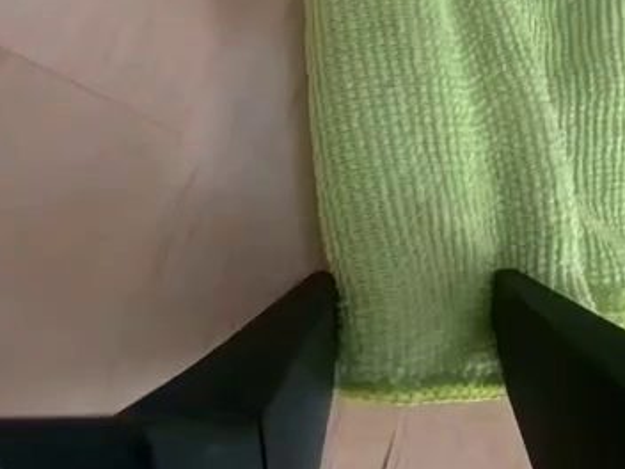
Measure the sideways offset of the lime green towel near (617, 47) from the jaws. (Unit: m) Should be 0.046 m right.
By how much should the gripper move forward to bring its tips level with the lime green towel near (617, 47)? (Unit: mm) The lime green towel near (617, 47): 32 mm.
